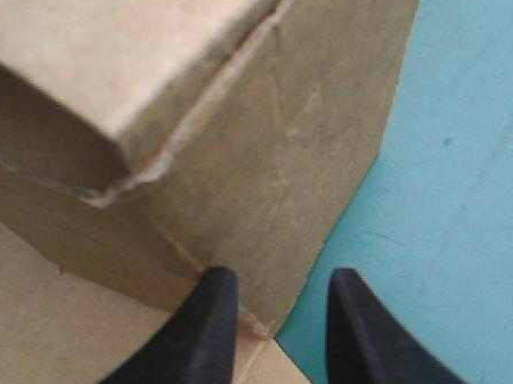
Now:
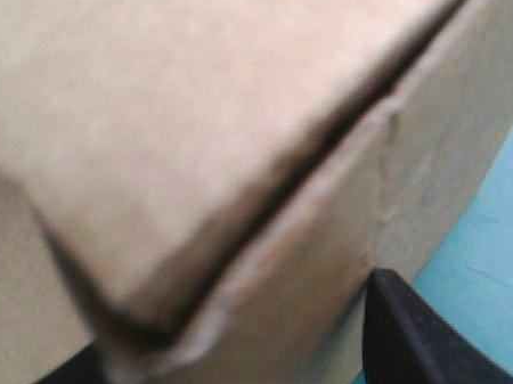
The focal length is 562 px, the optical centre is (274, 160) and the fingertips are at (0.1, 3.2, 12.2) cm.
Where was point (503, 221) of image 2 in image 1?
[394, 190]
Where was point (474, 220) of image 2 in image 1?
[370, 191]
